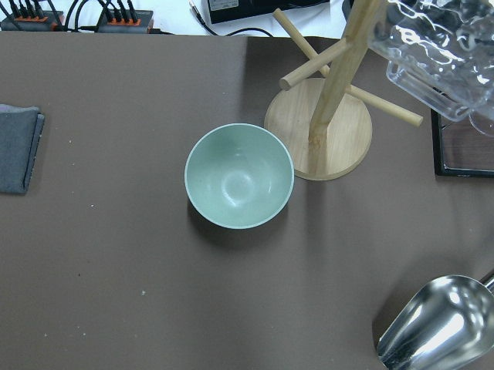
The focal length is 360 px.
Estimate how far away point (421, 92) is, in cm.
27.0
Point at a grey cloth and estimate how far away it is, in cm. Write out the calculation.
Location: (21, 123)
Endpoints: (22, 108), (22, 193)
Apparent span = 193 − 108 = 85 px
Real span ≈ 12.5 cm
Depth = focal length × real span / apparent span = 360 × 12.5 / 85 = 52.9 cm
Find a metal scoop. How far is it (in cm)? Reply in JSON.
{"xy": [443, 329], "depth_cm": 42.3}
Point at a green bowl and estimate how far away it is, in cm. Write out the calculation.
Location: (239, 167)
Endpoints: (184, 176), (293, 176)
Apparent span = 293 − 184 = 109 px
Real span ≈ 13.3 cm
Depth = focal length × real span / apparent span = 360 × 13.3 / 109 = 43.9 cm
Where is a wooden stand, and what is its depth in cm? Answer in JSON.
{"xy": [319, 117], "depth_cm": 43.7}
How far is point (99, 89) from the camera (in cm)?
52.8
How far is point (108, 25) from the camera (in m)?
0.626
